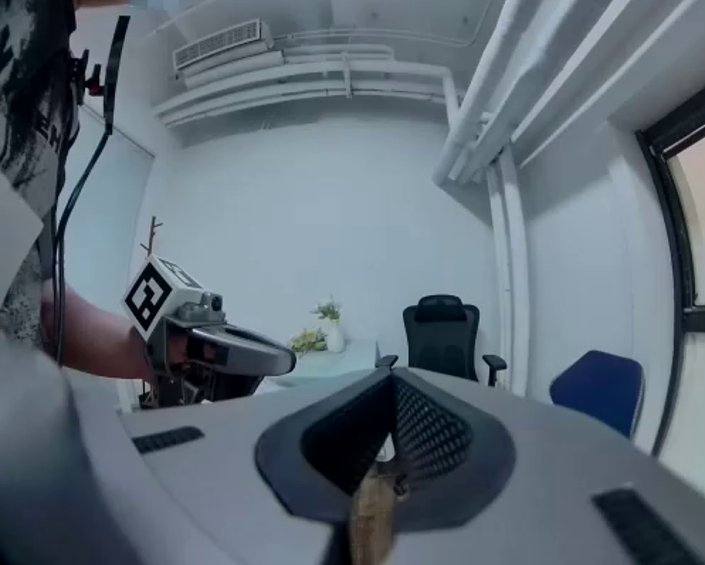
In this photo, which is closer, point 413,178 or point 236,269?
point 413,178

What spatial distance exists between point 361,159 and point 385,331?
1444mm

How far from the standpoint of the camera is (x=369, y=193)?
1656 millimetres

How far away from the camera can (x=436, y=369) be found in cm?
129.8

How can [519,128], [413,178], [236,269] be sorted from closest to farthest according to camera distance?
[519,128]
[413,178]
[236,269]

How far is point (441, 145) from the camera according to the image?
160.2 centimetres

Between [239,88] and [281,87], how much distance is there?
515mm

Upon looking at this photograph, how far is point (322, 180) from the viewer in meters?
1.716

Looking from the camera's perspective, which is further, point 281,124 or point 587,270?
point 281,124

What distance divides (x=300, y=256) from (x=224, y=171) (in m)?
1.243

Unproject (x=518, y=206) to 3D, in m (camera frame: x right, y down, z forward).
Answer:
(0.963, -0.443, 0.976)

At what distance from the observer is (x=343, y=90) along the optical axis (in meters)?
1.439

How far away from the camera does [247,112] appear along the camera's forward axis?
1.893 metres

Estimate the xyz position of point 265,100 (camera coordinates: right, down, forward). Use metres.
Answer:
(-0.875, -1.653, 1.576)

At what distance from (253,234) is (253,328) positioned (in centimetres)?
77.7

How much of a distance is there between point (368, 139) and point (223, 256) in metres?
1.649

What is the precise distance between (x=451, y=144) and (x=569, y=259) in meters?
0.991

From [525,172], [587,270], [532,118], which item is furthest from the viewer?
[525,172]

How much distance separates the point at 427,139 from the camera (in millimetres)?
1622

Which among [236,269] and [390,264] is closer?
[390,264]

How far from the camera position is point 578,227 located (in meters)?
0.692

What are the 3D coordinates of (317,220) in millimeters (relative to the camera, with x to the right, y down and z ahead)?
(-294, -494, 1699)

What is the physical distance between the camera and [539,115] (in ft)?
2.299
